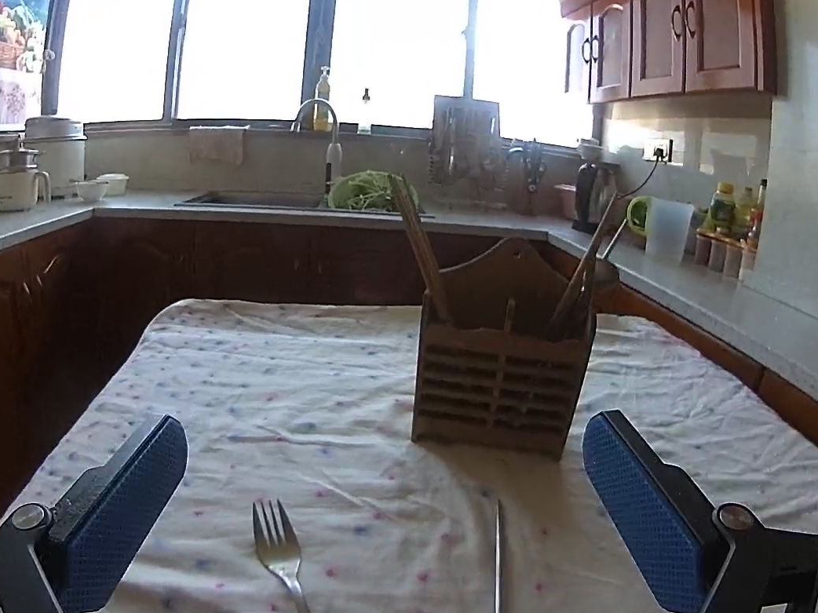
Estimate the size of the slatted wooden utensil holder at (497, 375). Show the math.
Real size ≈ 19.2 cm
Edge pixels: (491, 446), (518, 239)
Size in pixels = √((518 - 491)² + (446 - 239)²) = 209 px
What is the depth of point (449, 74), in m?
2.006
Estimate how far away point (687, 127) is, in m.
1.430
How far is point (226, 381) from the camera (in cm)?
50.1
